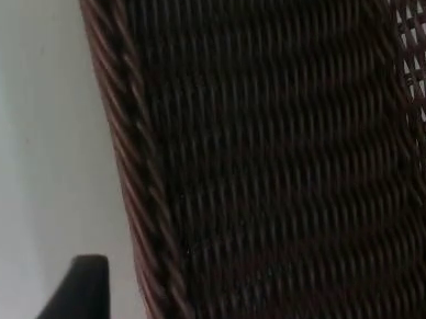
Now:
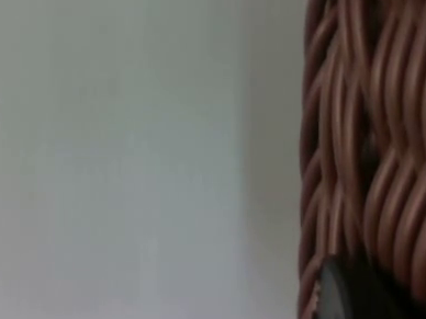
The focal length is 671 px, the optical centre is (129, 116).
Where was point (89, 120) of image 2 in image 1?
[47, 269]
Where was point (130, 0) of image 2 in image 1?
[69, 163]
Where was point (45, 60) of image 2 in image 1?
[3, 224]
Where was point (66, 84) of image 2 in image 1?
[23, 241]
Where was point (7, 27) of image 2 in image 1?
out of view
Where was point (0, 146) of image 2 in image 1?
out of view
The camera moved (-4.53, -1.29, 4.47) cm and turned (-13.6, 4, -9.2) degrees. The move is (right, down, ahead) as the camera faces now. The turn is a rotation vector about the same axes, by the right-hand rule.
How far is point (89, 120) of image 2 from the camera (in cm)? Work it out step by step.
Match in image 1: (47, 269)
Lens distortion: small
Without the rotation = (47, 269) rotated by (13.6, -4, 9.2) degrees = (-9, 90)
Disparity in x = -9 − 89 = -98 px
Pixels from centre = -9 − 129 = -138 px
Depth = (focal length × move right − pixels from centre × move ahead) ÷ disparity = (671 × (-4.53) − (-138) × 4.47) ÷ (-98) = (-3039.63 − (-616.86)) ÷ (-98) = -2422.77 ÷ (-98) = 24.7 cm
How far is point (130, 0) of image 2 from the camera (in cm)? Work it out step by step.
Match in image 1: (69, 163)
Lens distortion: small
Without the rotation = (69, 163) rotated by (13.6, -4, 9.2) degrees = (26, -11)
Disparity in x = 26 − 130 = -104 px
Pixels from centre = 26 − 129 = -103 px
Depth = (focal length × move right − pixels from centre × move ahead) ÷ disparity = (671 × (-4.53) − (-103) × 4.47) ÷ (-104) = (-3039.63 − (-460.41)) ÷ (-104) = -2579.22 ÷ (-104) = 24.8 cm
